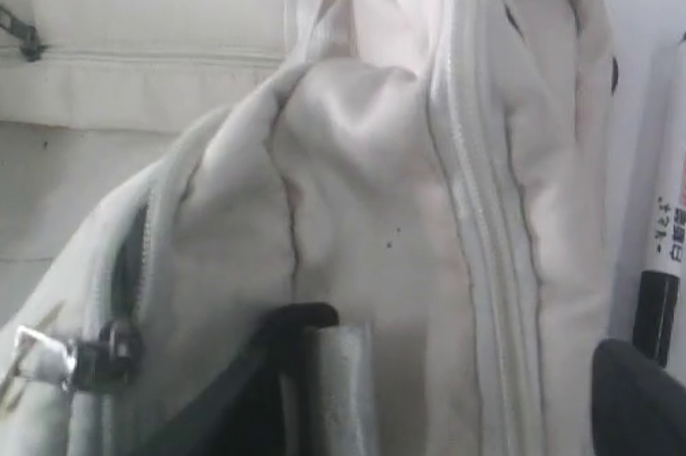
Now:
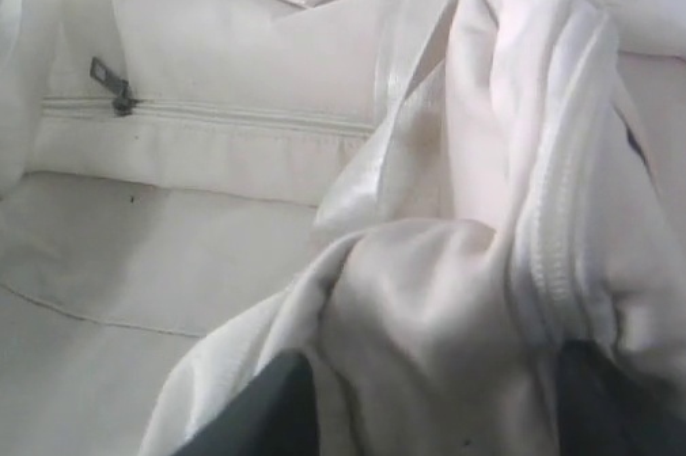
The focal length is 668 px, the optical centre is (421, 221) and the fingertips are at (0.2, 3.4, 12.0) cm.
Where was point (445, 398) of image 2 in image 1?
[377, 196]
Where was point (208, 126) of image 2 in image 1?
[121, 66]
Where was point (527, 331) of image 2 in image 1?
[443, 147]
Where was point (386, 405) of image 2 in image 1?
[325, 204]
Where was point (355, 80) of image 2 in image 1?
[265, 14]
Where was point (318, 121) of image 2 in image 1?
[231, 54]
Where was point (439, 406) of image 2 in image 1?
[371, 205]
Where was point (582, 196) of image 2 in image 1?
[481, 25]
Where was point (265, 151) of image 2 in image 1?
[180, 86]
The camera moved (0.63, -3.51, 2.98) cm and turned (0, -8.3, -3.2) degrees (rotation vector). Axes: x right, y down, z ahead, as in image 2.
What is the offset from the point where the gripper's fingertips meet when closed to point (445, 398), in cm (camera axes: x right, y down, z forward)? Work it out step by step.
Match in image 1: (377, 196)
Lens distortion: small
Corrected for the turn = (377, 196) rotated by (0, 8.3, 3.2) degrees = (475, 196)
Shift in y = 196 - 398 = -202 px
Pixels from centre = 196 - 221 = -25 px
Depth = (focal length * move down - pixels from centre * move ahead) / shift = (668 * (-3.51) - (-25) * 2.98) / (-202) = (-2344.68 - (-74.5)) / (-202) = -2270.18 / (-202) = 11.2 cm
Right of the camera = (x - centre x) * depth / focal length = (445 - 421) * 11.2 / 668 = 0.4 cm
Down from the camera = (y - centre y) * depth / focal length = (398 - 221) * 11.2 / 668 = 3.0 cm
Offset = (right, down, depth) - fingertips = (0.4, 3.0, 11.2) - (0.2, 3.4, 12.0) = (0.2, -0.4, -0.8) cm
Would the fingertips close on that exact spot? yes
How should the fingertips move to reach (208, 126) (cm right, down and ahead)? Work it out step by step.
Match in image 1: (121, 66)
Lens distortion: small
Corrected for the turn = (121, 66) rotated by (0, 8.3, 3.2) degrees = (239, 61)
Shift in y = 61 - 126 = -65 px
Pixels from centre = 61 - 221 = -160 px
Depth = (focal length * move down - pixels from centre * move ahead) / shift = (668 * (-3.51) - (-160) * 2.98) / (-65) = (-2344.68 - (-476.8)) / (-65) = -1867.88 / (-65) = 28.7 cm
Right of the camera = (x - centre x) * depth / focal length = (208 - 421) * 28.7 / 668 = -9.2 cm
Down from the camera = (y - centre y) * depth / focal length = (126 - 221) * 28.7 / 668 = -4.1 cm
Offset = (right, down, depth) - fingertips = (-9.2, -4.1, 28.7) - (0.2, 3.4, 12.0) = (-9.4, -7.5, 16.7) cm
Would the fingertips close on that exact spot? no
